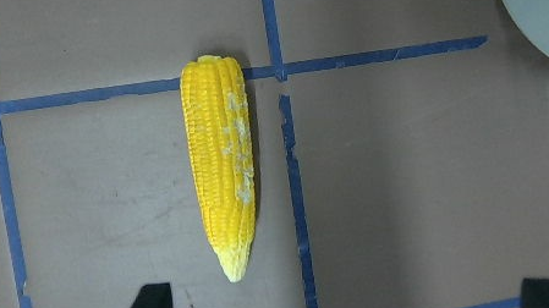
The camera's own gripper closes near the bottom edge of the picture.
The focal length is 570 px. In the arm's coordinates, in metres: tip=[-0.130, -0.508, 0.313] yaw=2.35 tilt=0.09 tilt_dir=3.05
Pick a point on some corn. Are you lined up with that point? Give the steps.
Corn: pixel (214, 100)
Spot straight below the gripper: (286, 140)
Offset right in the image ≈ -0.058 m
Offset up in the image ≈ 0.039 m
Image right, in the arm's axes = (cos(yaw), sin(yaw)) = (cos(2.35), sin(2.35)) = (-0.703, 0.711)
Image up, in the arm's axes = (-sin(yaw), cos(yaw)) = (-0.711, -0.703)
Move = offset right * image right + offset up * image up = -0.058 * (-0.703, 0.711) + 0.039 * (-0.711, -0.703) = (0.013, -0.069) m
Goal = tip + move = (-0.130, -0.508) + (0.013, -0.069) = (-0.117, -0.577) m
Distance to move = sqrt(0.013^2 + (-0.069)^2) = 0.070 m
Lined up (within 0.02 m)? 0.070 >= 0.02, so no
